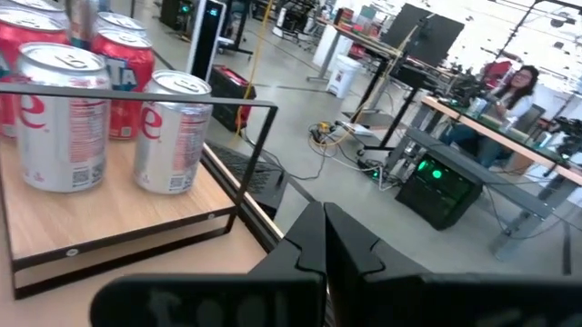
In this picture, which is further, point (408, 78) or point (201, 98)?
point (408, 78)

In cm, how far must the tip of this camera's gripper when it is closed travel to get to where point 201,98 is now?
18.1

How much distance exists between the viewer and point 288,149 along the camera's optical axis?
2.844m

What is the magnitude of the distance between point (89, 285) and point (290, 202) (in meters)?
1.881

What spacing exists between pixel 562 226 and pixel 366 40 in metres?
3.513

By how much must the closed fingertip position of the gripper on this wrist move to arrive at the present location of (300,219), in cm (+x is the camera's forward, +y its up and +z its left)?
(-2.2, 0.2, 0.9)

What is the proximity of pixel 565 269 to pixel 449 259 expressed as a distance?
5.019 ft

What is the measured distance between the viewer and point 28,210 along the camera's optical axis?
248mm

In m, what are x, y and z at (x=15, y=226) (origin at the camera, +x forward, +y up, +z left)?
(0.234, -0.050, 0.226)

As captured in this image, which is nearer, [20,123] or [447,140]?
[20,123]

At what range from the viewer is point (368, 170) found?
3037 millimetres

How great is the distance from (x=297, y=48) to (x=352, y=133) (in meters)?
3.325

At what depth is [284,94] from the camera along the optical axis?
4261 millimetres

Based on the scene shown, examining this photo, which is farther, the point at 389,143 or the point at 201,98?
the point at 389,143

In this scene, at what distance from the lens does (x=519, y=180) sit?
2.631 m

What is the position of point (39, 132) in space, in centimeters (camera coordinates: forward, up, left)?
(23.2, 2.6, 20.6)

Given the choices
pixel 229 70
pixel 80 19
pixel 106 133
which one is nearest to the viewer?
pixel 106 133

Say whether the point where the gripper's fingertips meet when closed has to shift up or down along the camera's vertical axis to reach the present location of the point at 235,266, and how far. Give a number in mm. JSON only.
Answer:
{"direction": "down", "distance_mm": 99}

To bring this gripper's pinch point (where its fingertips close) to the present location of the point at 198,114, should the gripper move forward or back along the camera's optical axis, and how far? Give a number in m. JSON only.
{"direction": "forward", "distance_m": 0.178}

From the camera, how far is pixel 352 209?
2.385 metres

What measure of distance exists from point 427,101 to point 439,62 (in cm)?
51.6

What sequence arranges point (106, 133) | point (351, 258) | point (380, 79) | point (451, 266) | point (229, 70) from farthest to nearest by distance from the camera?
point (380, 79) → point (229, 70) → point (451, 266) → point (106, 133) → point (351, 258)

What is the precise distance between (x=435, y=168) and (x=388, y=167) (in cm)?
53.1

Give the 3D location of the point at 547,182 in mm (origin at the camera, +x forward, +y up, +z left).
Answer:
(2394, -144, -2087)

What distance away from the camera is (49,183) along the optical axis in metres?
0.258

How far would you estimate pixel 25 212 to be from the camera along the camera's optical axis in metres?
0.246

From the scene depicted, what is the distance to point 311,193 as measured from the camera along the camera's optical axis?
2.340 m
